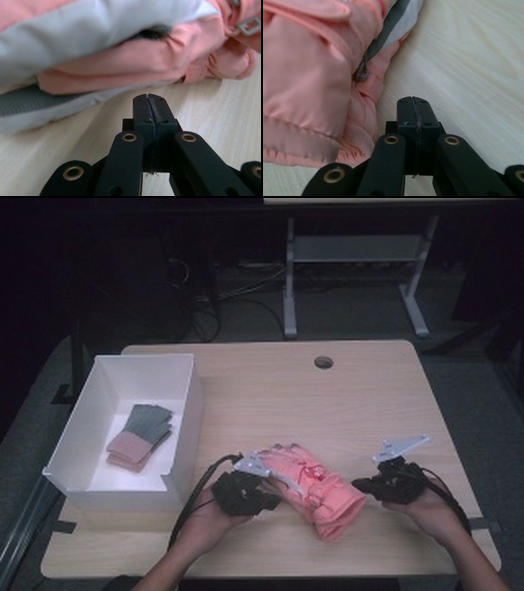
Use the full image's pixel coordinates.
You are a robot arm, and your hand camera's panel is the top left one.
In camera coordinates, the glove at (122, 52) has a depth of 0.10 meters.
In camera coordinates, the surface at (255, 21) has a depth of 0.11 meters.
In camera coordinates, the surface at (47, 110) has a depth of 0.11 meters.
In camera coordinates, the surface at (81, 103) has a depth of 0.12 meters.
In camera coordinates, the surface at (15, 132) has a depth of 0.12 meters.
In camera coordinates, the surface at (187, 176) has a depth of 0.06 meters.
